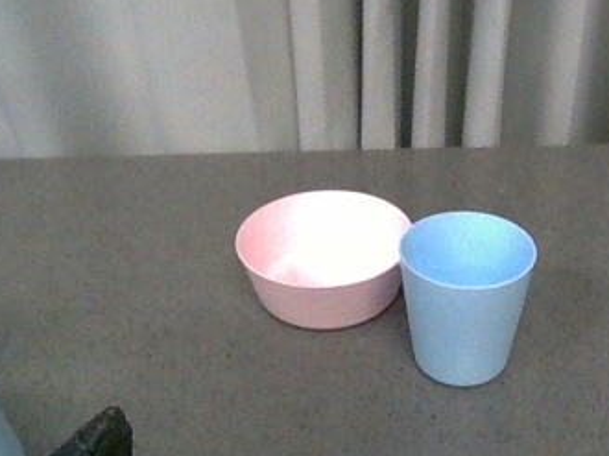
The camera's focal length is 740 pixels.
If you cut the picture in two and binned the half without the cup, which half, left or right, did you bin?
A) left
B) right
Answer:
A)
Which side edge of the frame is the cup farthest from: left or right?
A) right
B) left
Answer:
B)
